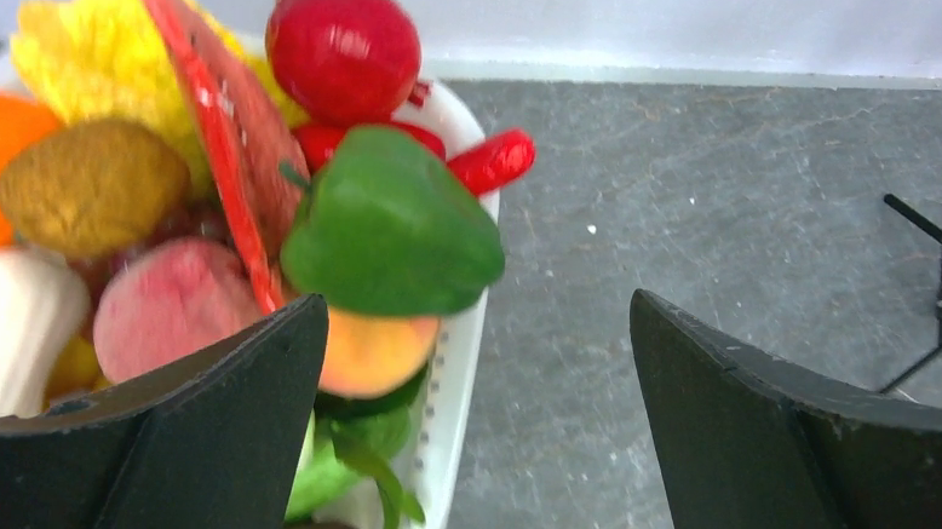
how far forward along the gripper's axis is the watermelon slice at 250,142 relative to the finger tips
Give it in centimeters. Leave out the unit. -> 10
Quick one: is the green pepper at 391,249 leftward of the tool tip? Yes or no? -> yes
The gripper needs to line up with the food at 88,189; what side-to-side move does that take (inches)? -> left: 6
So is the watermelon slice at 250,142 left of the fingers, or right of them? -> left
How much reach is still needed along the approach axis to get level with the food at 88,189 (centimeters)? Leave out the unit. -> 7
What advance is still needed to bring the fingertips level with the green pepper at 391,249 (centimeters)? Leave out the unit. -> 4
